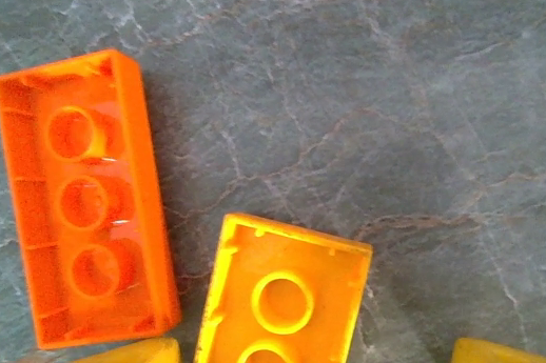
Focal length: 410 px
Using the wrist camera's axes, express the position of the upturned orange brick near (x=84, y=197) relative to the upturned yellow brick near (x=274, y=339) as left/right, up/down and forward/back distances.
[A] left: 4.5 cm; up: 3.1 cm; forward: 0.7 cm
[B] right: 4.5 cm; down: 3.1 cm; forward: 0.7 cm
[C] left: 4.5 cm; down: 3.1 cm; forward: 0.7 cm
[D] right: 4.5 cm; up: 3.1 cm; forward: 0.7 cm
[A]
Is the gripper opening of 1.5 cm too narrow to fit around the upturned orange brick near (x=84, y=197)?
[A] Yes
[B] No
[A]
